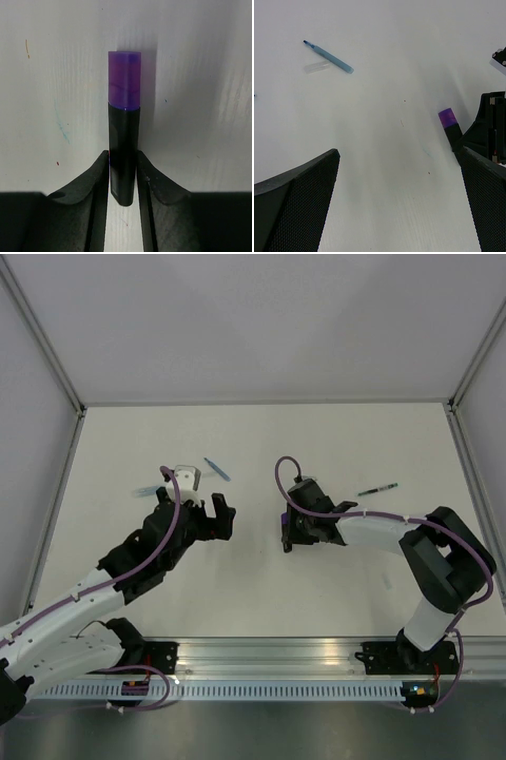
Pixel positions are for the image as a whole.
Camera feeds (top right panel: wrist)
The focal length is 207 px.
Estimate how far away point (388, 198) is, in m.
0.320
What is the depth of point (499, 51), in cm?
27.4
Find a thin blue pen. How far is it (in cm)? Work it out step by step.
Position in the image: (327, 55)
Endpoints: (303, 40), (352, 71)
Apparent size = sqrt((352 - 303)^2 + (71 - 40)^2) = 58 px
Physical size: about 10.7 cm
Distance = focal length * physical size / apparent size = 207 * 10.7 / 58 = 38.2 cm
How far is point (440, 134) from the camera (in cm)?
37.7
